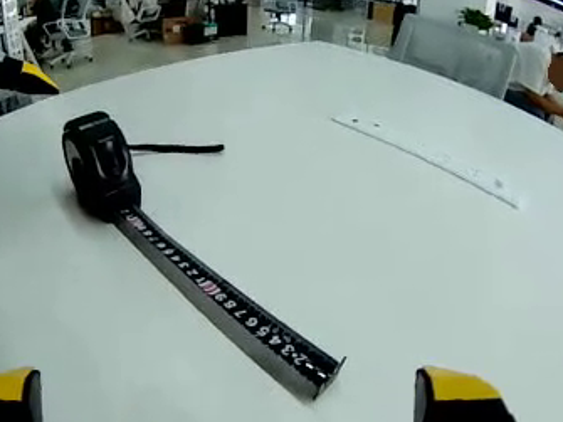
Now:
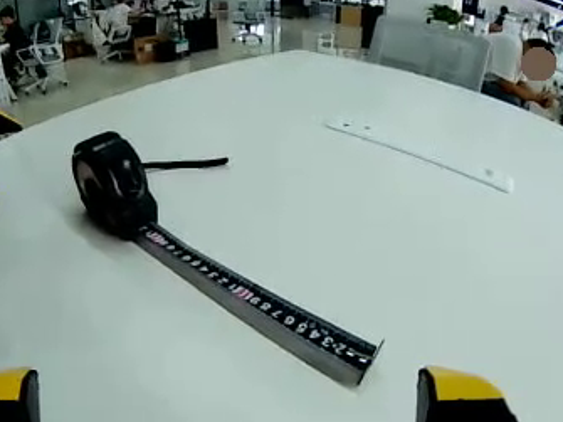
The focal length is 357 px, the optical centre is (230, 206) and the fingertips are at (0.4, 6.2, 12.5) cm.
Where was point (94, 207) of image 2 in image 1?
[80, 186]
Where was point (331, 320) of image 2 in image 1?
[294, 327]
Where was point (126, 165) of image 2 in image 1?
[109, 146]
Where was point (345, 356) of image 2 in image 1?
[304, 368]
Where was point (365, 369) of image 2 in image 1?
[322, 384]
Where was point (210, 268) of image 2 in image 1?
[182, 257]
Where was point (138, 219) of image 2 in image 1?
[122, 201]
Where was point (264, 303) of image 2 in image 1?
[229, 301]
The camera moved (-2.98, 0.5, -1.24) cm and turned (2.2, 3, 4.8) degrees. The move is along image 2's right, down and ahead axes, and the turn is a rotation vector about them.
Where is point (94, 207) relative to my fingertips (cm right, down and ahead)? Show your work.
Same point in image 1: (80, 186)
Lens distortion: too large to triangulate
Estimated depth ~ 32.1 cm
Right of the camera ~ -12.9 cm
Down from the camera ~ 0.1 cm
From the fingertips = (right, down, depth) - fingertips = (-12.9, 0.1, 32.1) - (0.4, 6.2, 12.5) = (-13.3, -6.1, 19.6) cm
Between the fingers? no
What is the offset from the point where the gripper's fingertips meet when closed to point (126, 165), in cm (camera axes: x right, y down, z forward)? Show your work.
Same point in image 1: (109, 146)
Lens distortion: small
Without the rotation = (109, 146) rotated by (-2.2, -3, -4.8) degrees = (84, 170)
Shift in x = 84 - 126 = -42 px
Pixels from centre = 84 - 230 = -146 px
Depth = (focal length * move right - pixels from centre * move ahead) / shift = (357 * (-2.98) - (-146) * (-1.24)) / (-42) = (-1063.86 - 181.04) / (-42) = -1244.9 / (-42) = 29.6 cm
Right of the camera ~ -8.9 cm
Down from the camera ~ -3.5 cm
From the fingertips = (right, down, depth) - fingertips = (-8.9, -3.5, 29.6) - (0.4, 6.2, 12.5) = (-9.3, -9.7, 17.1) cm
Between the fingers? no
